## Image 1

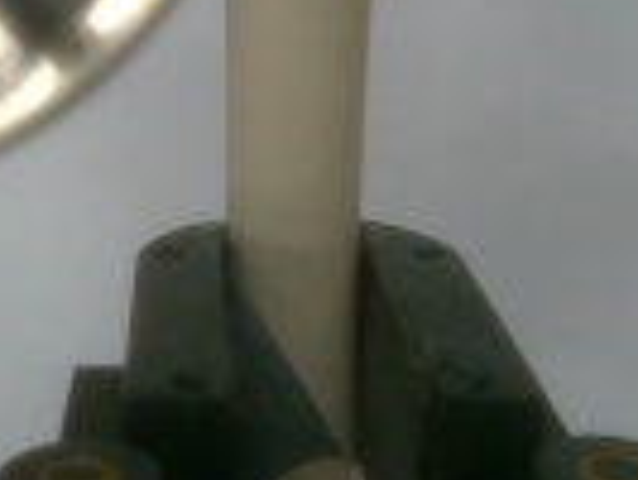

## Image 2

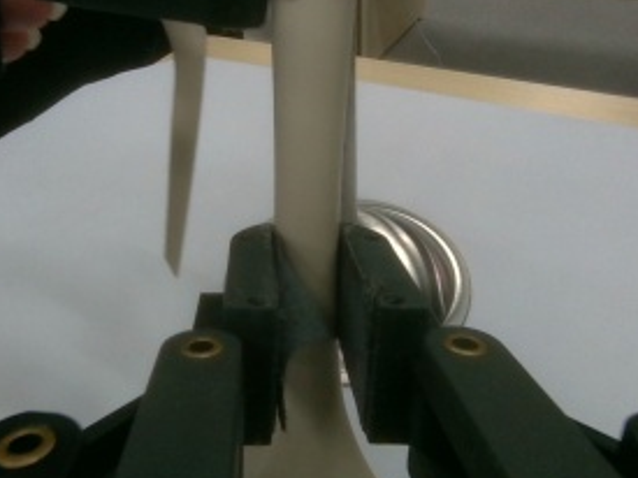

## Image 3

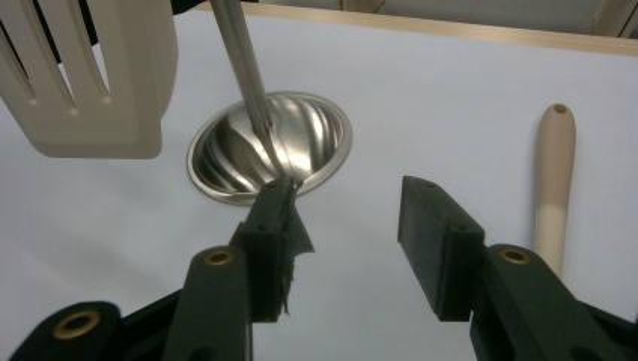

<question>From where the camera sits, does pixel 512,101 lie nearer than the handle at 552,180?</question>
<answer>nope</answer>
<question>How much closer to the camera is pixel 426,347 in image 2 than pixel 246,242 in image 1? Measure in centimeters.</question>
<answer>3.1 cm</answer>
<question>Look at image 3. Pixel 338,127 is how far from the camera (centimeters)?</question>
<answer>29.0 cm</answer>
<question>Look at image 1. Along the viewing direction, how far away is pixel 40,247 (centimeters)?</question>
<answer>16.5 cm</answer>
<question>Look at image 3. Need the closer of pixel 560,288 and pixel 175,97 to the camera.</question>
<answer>pixel 560,288</answer>
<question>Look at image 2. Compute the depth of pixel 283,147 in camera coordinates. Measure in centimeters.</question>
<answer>9.5 cm</answer>
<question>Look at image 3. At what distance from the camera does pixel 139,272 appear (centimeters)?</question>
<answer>22.6 cm</answer>
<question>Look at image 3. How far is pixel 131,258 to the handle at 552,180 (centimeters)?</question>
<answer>29.3 cm</answer>
